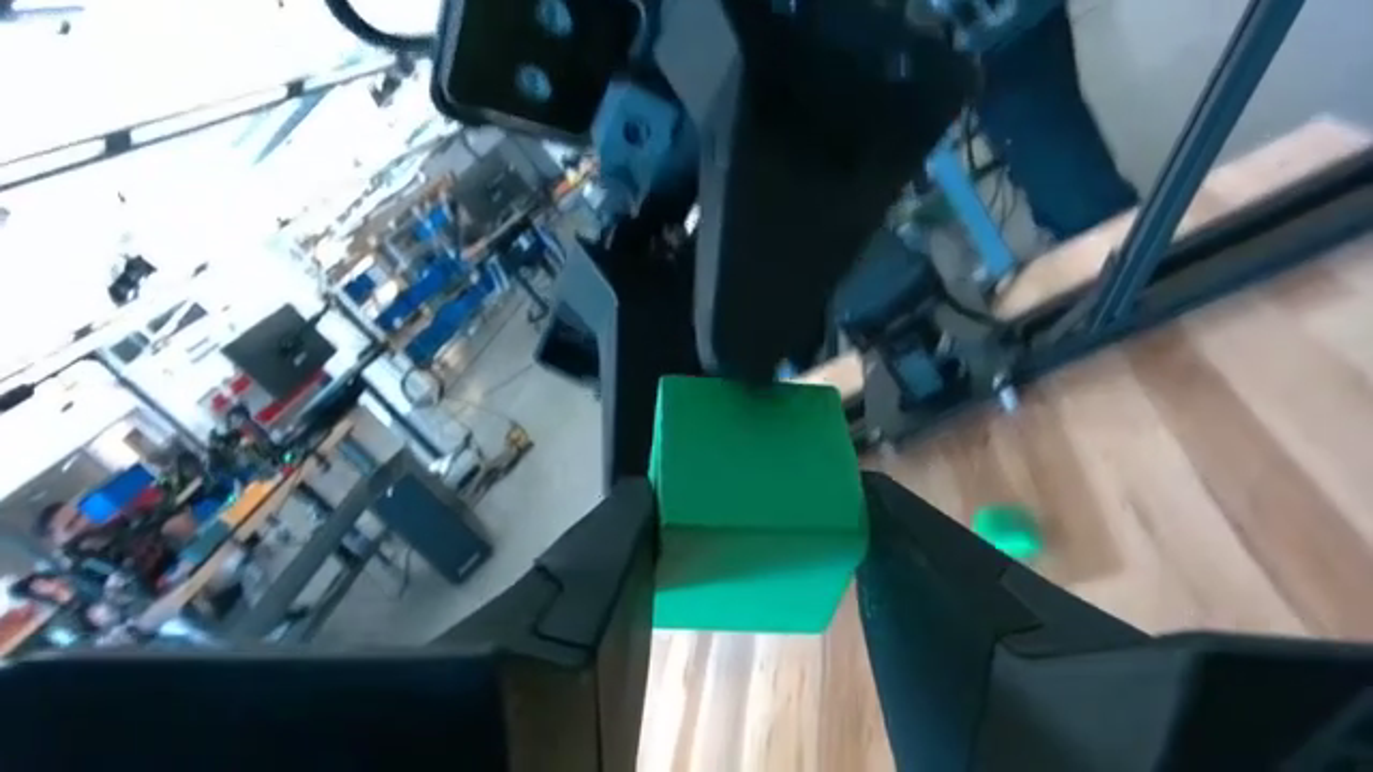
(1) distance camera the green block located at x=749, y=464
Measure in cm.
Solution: 9.6 cm
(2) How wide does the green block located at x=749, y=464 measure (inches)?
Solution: 1.1 in
